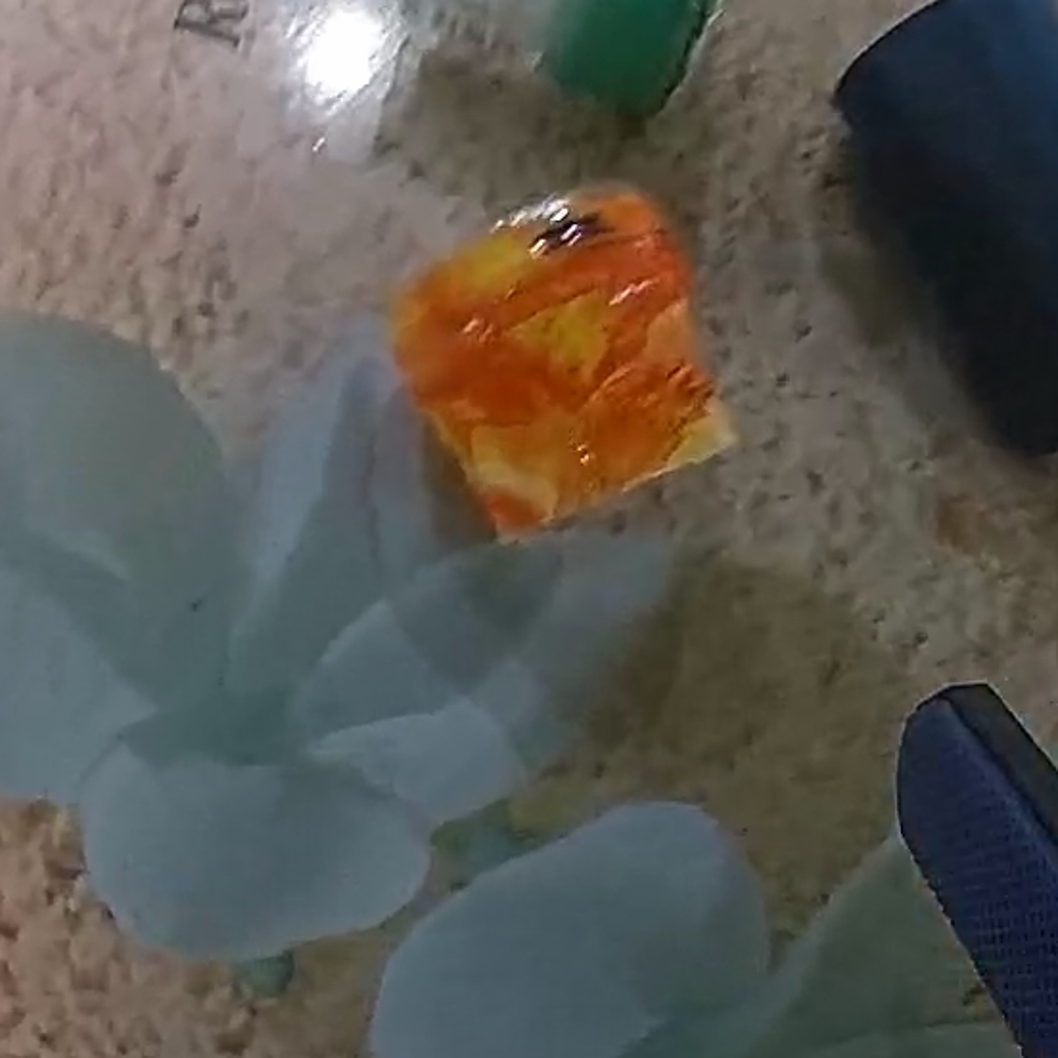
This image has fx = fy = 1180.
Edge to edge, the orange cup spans 6.2 cm.
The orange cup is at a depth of 23.0 cm.
